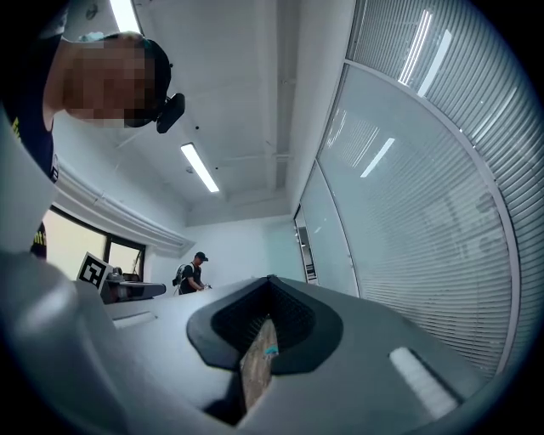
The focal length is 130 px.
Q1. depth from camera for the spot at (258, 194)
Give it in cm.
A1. 385.6 centimetres.

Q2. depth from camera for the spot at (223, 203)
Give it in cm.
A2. 377.3 centimetres.

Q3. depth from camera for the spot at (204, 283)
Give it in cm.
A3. 281.3 centimetres.

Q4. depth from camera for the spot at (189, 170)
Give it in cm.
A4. 208.4 centimetres.

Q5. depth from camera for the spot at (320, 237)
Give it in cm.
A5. 172.9 centimetres.

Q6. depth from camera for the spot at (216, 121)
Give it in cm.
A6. 187.0 centimetres.

